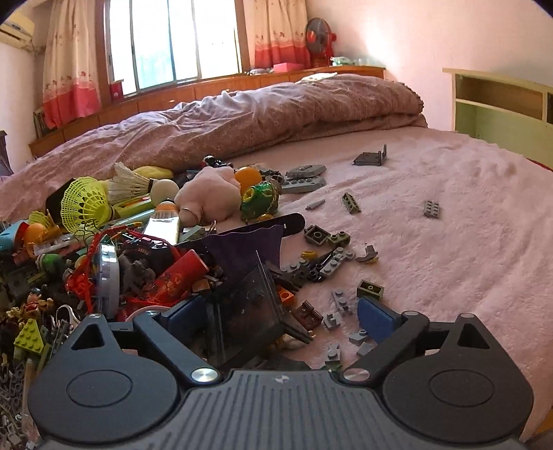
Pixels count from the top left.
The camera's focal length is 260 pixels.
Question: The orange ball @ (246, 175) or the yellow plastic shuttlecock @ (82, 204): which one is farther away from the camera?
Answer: the orange ball

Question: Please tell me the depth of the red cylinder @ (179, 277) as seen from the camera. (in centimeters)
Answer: 15.0 centimeters

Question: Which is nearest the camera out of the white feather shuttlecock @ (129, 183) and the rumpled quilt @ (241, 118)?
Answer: the white feather shuttlecock

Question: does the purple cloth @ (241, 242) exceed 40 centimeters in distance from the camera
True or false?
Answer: false

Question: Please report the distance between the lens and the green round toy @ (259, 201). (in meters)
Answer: 0.259 meters

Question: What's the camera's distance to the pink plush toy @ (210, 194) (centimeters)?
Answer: 27.8 centimeters

